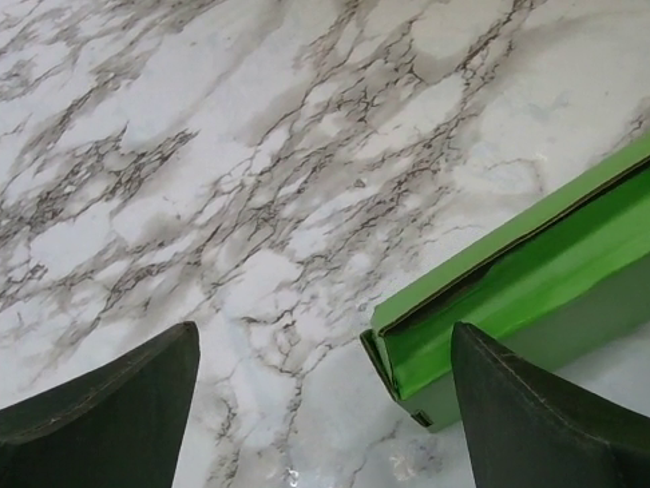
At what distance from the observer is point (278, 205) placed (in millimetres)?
291

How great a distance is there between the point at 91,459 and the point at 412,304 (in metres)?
0.10

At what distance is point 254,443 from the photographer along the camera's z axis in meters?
0.23

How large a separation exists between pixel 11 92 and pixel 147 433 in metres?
0.40

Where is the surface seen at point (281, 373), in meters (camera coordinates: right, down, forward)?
(-0.020, 0.062, 0.246)

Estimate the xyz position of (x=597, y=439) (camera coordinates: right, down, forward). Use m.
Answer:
(0.036, 0.026, 0.066)

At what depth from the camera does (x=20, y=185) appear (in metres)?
0.36

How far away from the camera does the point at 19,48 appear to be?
17.23 inches

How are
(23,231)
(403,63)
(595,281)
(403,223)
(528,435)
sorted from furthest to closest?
(23,231) > (403,63) > (403,223) > (595,281) > (528,435)

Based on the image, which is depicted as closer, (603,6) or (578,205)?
(578,205)

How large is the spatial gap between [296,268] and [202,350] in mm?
63

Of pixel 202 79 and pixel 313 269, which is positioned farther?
pixel 202 79

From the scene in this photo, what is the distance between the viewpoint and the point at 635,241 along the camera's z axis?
15.1cm

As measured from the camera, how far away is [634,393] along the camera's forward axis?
0.20 m

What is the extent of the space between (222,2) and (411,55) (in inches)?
6.25

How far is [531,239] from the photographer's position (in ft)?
0.52

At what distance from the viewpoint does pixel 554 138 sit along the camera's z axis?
0.853 ft

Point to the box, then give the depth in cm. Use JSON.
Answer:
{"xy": [585, 258], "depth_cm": 15.5}
